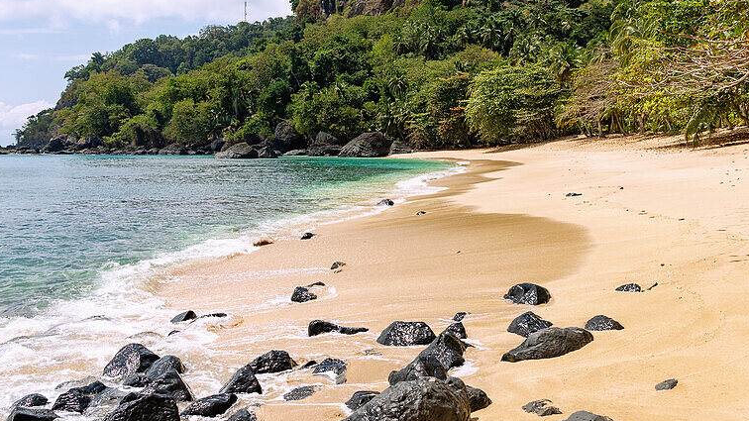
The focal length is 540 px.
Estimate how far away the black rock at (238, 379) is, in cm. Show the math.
Edge pixels: (220, 390), (261, 390)
Real size ~ 38.8 cm
Size in pixels = 261 - 220 = 41 px
Distance = focal length * real size / size in pixels = 540 * 38.8 / 41 = 511.0 cm
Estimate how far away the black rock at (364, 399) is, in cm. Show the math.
Edge pixels: (349, 409), (376, 391)
Real size ~ 26.3 cm
Size in pixels = sqrt((376 - 349)**2 + (409 - 391)**2) = 32 px
Distance = focal length * real size / size in pixels = 540 * 26.3 / 32 = 443.8 cm
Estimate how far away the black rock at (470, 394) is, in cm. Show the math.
Edge pixels: (451, 376), (482, 409)
Real size ~ 33.2 cm
Size in pixels = sqrt((482 - 451)**2 + (409 - 376)**2) = 45 px
Distance = focal length * real size / size in pixels = 540 * 33.2 / 45 = 398.4 cm
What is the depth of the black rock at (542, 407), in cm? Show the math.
Edge pixels: (522, 407), (562, 412)
Real size ~ 27.7 cm
Size in pixels = sqrt((562 - 522)**2 + (412 - 407)**2) = 40 px
Distance = focal length * real size / size in pixels = 540 * 27.7 / 40 = 373.9 cm
